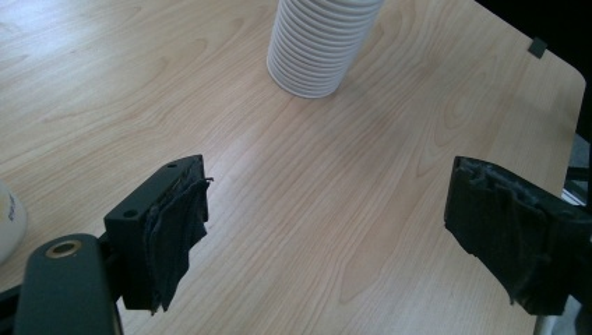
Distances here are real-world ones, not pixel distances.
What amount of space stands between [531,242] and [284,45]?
0.704 ft

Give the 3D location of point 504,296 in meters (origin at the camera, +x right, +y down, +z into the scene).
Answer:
(0.157, 0.097, 0.224)

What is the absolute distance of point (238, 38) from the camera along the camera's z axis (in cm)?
28.3

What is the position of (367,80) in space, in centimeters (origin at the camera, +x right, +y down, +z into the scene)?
(7.3, -8.6, 30.1)

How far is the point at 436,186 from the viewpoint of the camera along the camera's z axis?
0.846ft

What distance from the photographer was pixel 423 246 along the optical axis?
22.7 cm

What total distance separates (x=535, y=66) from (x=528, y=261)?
0.465 meters

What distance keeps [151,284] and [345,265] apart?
0.514 ft

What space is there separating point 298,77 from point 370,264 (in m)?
0.156

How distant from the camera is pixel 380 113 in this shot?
283mm

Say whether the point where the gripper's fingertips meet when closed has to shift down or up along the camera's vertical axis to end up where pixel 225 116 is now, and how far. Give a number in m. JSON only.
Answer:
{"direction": "up", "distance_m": 0.046}

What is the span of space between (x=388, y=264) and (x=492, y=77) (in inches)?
11.39

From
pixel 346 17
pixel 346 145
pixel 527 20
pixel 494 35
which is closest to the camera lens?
pixel 346 17

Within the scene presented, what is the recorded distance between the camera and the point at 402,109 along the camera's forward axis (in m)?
0.293

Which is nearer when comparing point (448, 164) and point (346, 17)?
point (346, 17)

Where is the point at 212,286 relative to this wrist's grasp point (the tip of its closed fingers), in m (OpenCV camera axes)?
(-0.059, 0.064, 0.065)

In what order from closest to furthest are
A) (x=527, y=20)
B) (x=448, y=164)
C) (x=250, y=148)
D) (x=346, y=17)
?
(x=346, y=17) → (x=250, y=148) → (x=448, y=164) → (x=527, y=20)

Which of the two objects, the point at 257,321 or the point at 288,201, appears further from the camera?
the point at 288,201

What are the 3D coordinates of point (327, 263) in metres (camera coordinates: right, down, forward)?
(0.022, 0.064, 0.202)

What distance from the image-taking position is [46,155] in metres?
0.190

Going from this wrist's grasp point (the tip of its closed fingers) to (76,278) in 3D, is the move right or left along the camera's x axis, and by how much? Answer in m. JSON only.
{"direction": "left", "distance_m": 0.051}

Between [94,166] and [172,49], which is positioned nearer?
[94,166]

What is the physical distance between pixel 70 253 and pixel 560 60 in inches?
23.34

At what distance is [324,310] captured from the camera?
18.7 centimetres

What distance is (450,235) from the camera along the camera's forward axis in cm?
23.8

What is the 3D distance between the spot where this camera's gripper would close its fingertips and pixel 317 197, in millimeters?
113

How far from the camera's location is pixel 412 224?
23.4 centimetres
